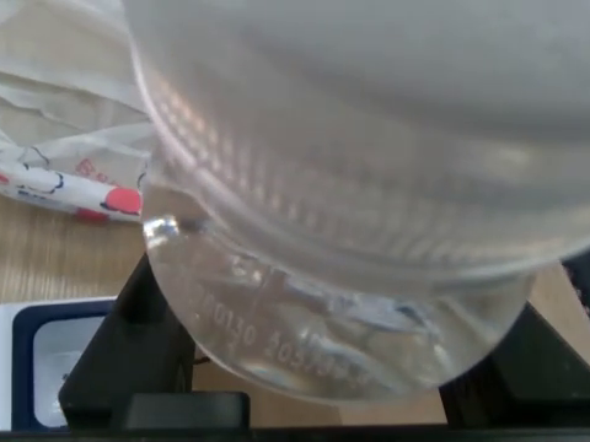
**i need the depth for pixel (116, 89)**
41.6 cm

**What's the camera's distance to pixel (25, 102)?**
34.8 cm

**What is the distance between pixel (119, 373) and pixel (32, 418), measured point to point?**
21.4 cm

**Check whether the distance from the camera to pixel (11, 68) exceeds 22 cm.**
yes

